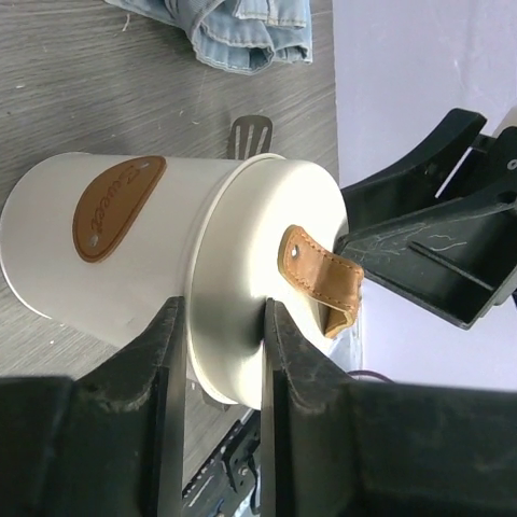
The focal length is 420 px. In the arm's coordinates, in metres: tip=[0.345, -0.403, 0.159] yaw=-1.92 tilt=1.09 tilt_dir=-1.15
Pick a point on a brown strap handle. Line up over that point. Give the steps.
Brown strap handle: pixel (330, 279)
Going straight down, the gripper lands at: (10, 255)
Gap right in the image ≈ 0.035 m
Gap up in the image ≈ 0.007 m, ignoring height (the point only appears below the landing spot because of the viewpoint)
Image right, in the arm's axes = (cos(yaw), sin(yaw)) = (cos(-1.92), sin(-1.92)) = (-0.342, -0.940)
Image up, in the arm's axes = (-sin(yaw), cos(yaw)) = (0.940, -0.342)
Move = gap right × image right + gap up × image up = 0.035 × (-0.342, -0.940) + 0.007 × (0.940, -0.342) = (-0.005, -0.035) m
New position = tip + move = (0.345, -0.403) + (-0.005, -0.035) = (0.340, -0.438) m
Length of the move = √((-0.005)² + (-0.035)²) = 0.035 m
Lined up already (within 0.02 m)? 0.035 ≥ 0.02, so no
